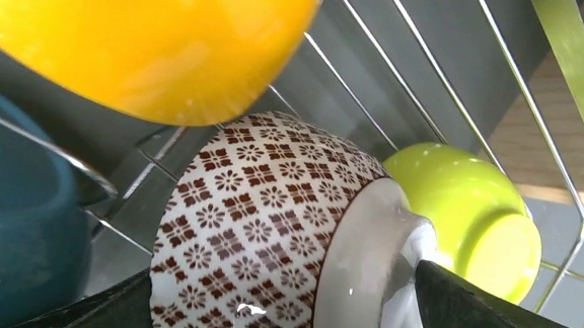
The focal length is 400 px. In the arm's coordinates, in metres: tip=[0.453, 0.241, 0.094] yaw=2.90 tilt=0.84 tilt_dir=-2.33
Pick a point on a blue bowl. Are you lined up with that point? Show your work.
Blue bowl: at (35, 245)
Going straight down, the gripper lands at: (295, 269)
Offset right in the picture ≈ -0.078 m
Offset up in the picture ≈ 0.020 m
Picture right, in the arm's axes = (cos(yaw), sin(yaw)) = (cos(2.90), sin(2.90)) = (-0.971, 0.239)
Picture up, in the arm's axes = (-sin(yaw), cos(yaw)) = (-0.239, -0.971)
Move = offset right × picture right + offset up × picture up = -0.078 × (-0.971, 0.239) + 0.020 × (-0.239, -0.971) = (0.071, -0.038) m
Target = tip + move = (0.453, 0.241) + (0.071, -0.038) = (0.524, 0.203) m
Length of the move = √(0.071² + (-0.038)²) = 0.081 m
Lined up (within 0.02 m)? 0.081 ≥ 0.02, so no
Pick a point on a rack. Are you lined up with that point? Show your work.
Rack: at (103, 215)
Going straight down, the gripper lands at: (295, 269)
Offset right in the picture ≈ -0.059 m
Offset up in the picture ≈ 0.013 m
Picture right, in the arm's axes = (cos(yaw), sin(yaw)) = (cos(2.90), sin(2.90)) = (-0.971, 0.239)
Picture up, in the arm's axes = (-sin(yaw), cos(yaw)) = (-0.239, -0.971)
Move = offset right × picture right + offset up × picture up = -0.059 × (-0.971, 0.239) + 0.013 × (-0.239, -0.971) = (0.054, -0.027) m
Target = tip + move = (0.453, 0.241) + (0.054, -0.027) = (0.507, 0.214) m
Length of the move = √(0.054² + (-0.027)²) = 0.060 m
Lined up (within 0.02 m)? 0.060 ≥ 0.02, so no
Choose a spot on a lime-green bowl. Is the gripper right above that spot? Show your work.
Lime-green bowl: at (489, 235)
Going straight down, the gripper lands at: (295, 269)
Offset right in the picture ≈ 0.096 m
Offset up in the picture ≈ 0.006 m
Picture right, in the arm's axes = (cos(yaw), sin(yaw)) = (cos(2.90), sin(2.90)) = (-0.971, 0.239)
Picture up, in the arm's axes = (-sin(yaw), cos(yaw)) = (-0.239, -0.971)
Move = offset right × picture right + offset up × picture up = 0.096 × (-0.971, 0.239) + 0.006 × (-0.239, -0.971) = (-0.095, 0.017) m
Target = tip + move = (0.453, 0.241) + (-0.095, 0.017) = (0.358, 0.258) m
Length of the move = √((-0.095)² + 0.017²) = 0.097 m
Lined up (within 0.02 m)? 0.097 ≥ 0.02, so no
